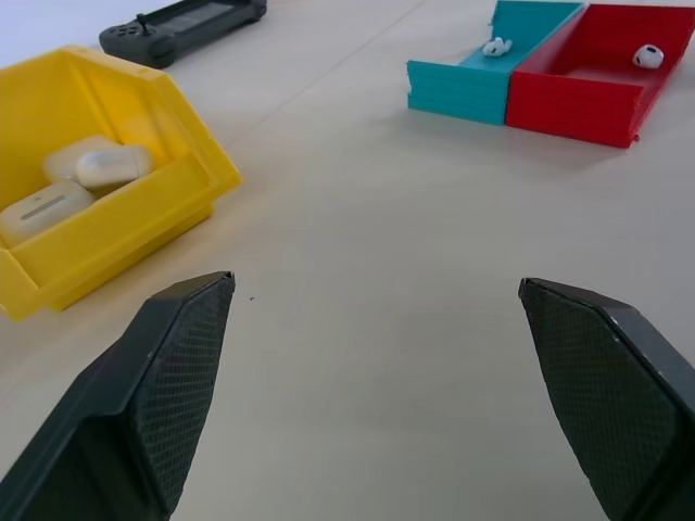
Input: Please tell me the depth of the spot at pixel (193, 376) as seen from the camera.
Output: 7.4cm
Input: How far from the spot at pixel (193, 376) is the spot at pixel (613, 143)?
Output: 30.0cm
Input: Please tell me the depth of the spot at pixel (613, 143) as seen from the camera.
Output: 27.5cm
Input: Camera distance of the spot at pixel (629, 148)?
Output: 27.4cm
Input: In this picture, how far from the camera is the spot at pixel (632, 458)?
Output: 6.4cm
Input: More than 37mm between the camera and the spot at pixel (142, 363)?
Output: Yes
